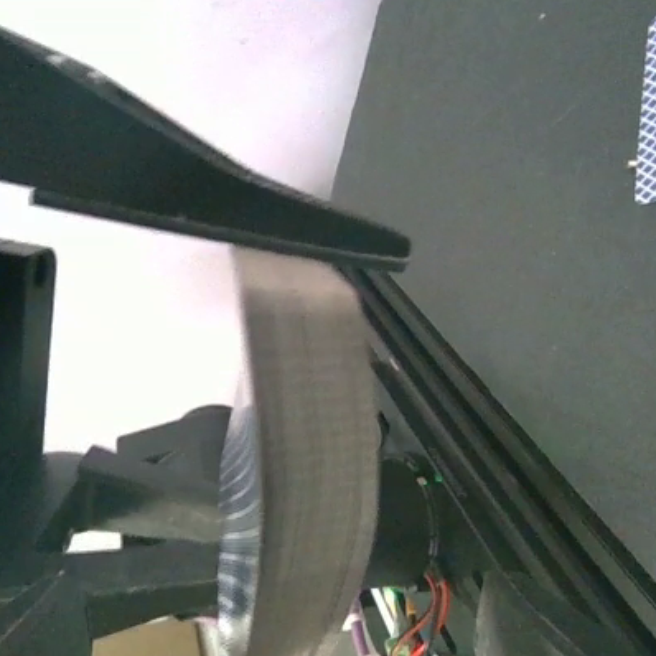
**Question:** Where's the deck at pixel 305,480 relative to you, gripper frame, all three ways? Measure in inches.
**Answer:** 0.1 in right, then 1.0 in up, then 0.2 in back

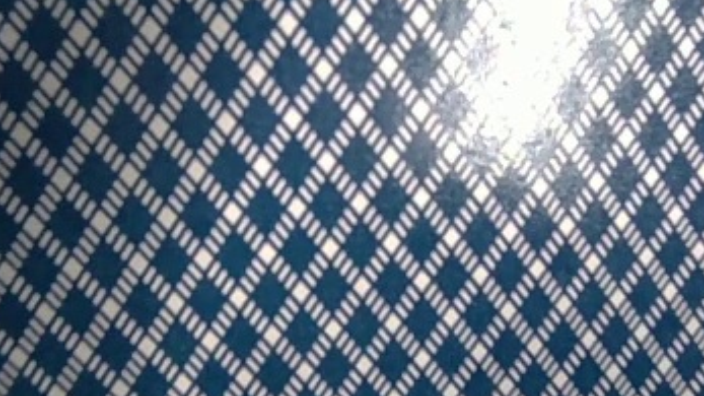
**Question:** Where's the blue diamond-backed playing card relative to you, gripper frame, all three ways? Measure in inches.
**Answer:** 0.2 in left, then 1.8 in up, then 0.9 in back

